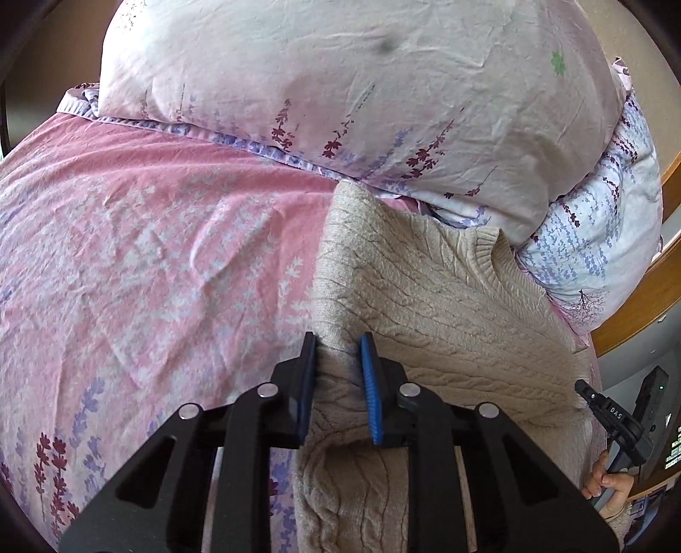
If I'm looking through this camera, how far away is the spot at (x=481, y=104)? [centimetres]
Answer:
12.8 centimeters
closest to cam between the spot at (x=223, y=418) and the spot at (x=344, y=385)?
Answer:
The spot at (x=223, y=418)
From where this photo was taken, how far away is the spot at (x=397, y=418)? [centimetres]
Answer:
6.8 centimeters
